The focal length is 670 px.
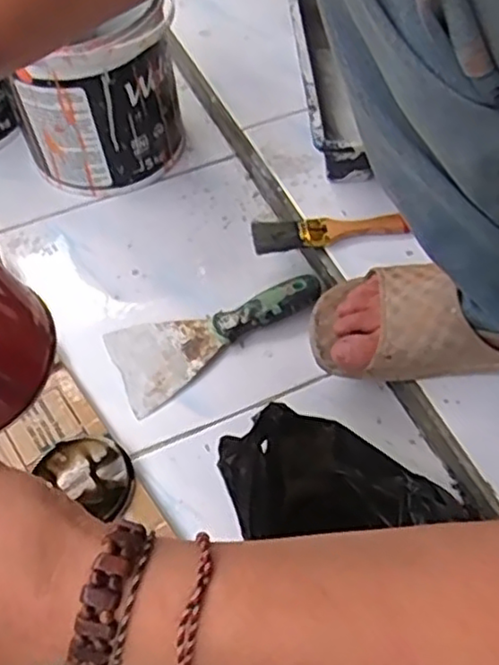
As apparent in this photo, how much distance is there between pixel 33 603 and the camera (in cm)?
21.3

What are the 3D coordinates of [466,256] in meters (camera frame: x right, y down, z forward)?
(0.150, -0.052, 0.459)

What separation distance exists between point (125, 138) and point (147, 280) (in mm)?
150

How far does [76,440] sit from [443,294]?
32.5 cm

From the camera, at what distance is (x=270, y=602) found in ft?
0.697

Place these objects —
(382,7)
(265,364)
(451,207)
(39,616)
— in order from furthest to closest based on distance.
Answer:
1. (265,364)
2. (451,207)
3. (382,7)
4. (39,616)

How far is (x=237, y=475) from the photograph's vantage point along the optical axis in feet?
1.378

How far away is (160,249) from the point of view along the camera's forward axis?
0.700 m

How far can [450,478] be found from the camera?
1.809 feet

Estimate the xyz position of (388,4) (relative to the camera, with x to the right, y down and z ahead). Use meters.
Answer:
(0.064, -0.150, 0.303)

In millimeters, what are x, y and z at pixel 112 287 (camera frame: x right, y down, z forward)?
(-137, -46, 681)

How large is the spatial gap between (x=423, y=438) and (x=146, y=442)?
23.7 centimetres

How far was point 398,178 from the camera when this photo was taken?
424 millimetres

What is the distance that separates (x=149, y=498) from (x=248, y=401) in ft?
0.398

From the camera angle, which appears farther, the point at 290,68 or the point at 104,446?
the point at 290,68

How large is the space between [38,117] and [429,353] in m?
0.439

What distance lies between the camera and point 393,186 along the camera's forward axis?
437 millimetres

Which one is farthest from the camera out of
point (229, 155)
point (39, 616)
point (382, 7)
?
point (229, 155)

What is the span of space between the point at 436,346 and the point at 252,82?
0.449 meters

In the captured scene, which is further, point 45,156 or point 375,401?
point 45,156

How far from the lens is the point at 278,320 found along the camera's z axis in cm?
63.5

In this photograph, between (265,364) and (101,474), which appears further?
(265,364)

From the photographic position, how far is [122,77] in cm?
63.6
